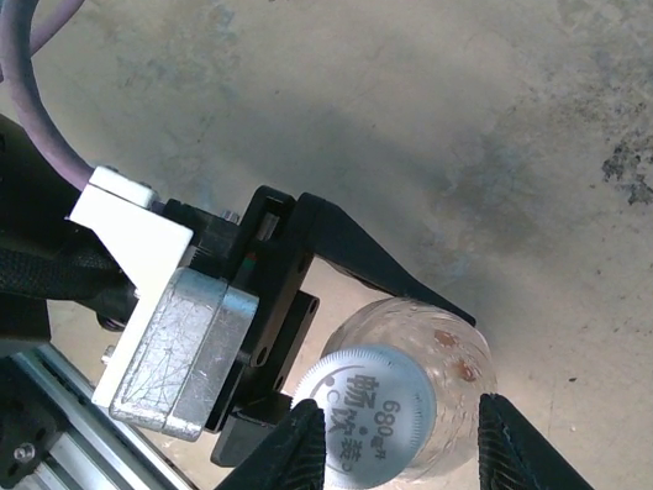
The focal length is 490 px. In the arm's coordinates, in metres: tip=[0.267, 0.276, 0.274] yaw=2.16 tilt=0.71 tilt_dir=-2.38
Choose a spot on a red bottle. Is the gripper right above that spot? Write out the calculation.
Red bottle: at (459, 351)
Spot straight below the gripper: (408, 417)
Offset right in the image ≈ 0.008 m
Offset up in the image ≈ 0.015 m
Image right, in the arm's axes = (cos(yaw), sin(yaw)) = (cos(2.16), sin(2.16)) = (-0.556, 0.831)
Image up, in the arm's axes = (-sin(yaw), cos(yaw)) = (-0.831, -0.556)
Move = offset right × image right + offset up × image up = 0.008 × (-0.556, 0.831) + 0.015 × (-0.831, -0.556) = (-0.017, -0.002) m
Target = tip + move = (0.267, 0.276) + (-0.017, -0.002) = (0.250, 0.274) m
Distance to move = √((-0.017)² + (-0.002)²) = 0.017 m
Lined up (within 0.02 m)? 0.017 < 0.02, so yes
